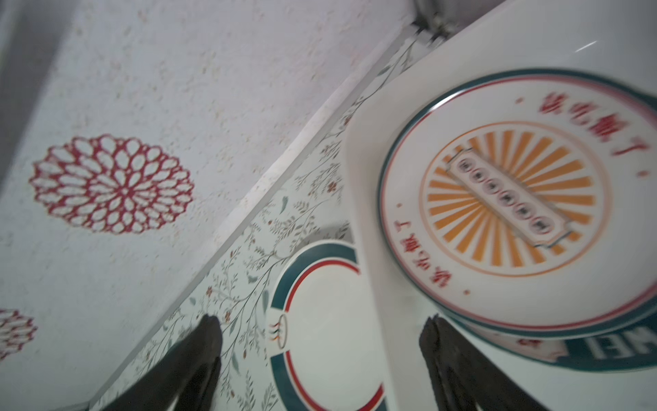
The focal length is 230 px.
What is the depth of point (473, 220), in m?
0.19
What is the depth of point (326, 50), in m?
0.33
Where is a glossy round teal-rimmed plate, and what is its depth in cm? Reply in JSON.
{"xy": [518, 183], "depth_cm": 17.7}
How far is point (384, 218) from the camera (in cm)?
21.8
